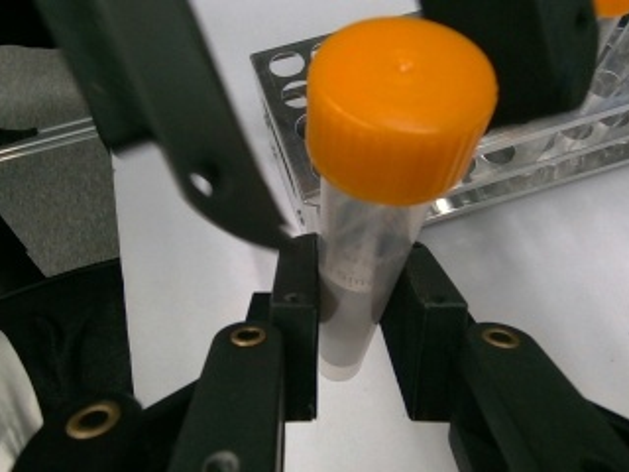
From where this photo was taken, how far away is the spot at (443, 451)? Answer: ~20.2 cm.
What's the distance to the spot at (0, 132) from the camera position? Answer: ~122.0 cm.
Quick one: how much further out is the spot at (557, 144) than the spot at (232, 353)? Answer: ~16.7 cm.
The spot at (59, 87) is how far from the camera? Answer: ~136.3 cm.
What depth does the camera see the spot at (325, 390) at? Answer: ~22.0 cm.
